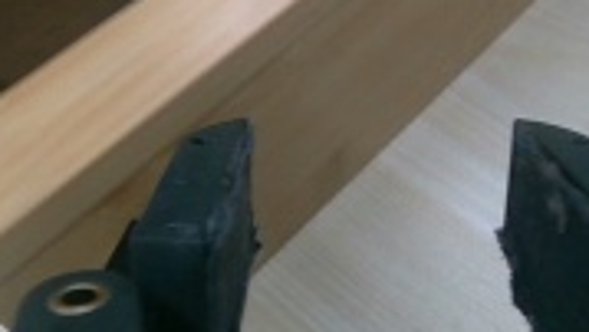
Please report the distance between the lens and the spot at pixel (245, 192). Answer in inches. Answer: 3.5 in
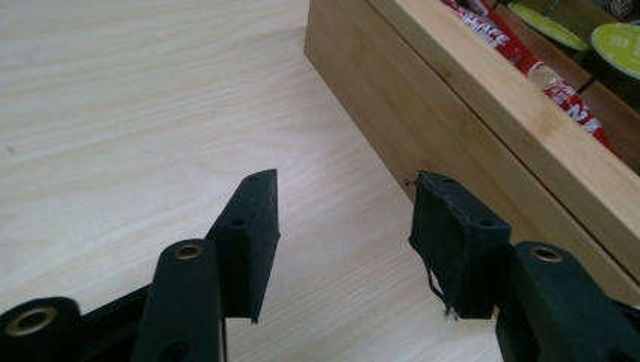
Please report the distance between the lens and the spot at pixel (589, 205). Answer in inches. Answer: 4.4 in
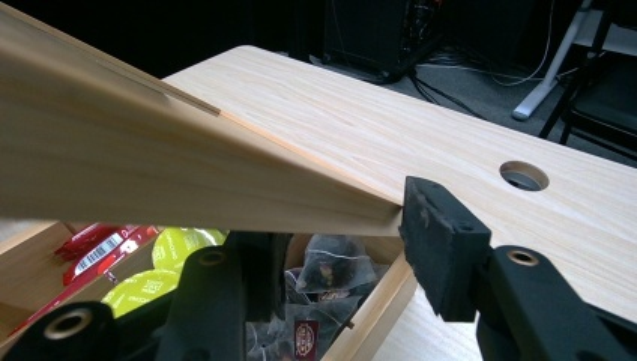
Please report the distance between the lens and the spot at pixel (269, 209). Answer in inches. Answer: 2.4 in
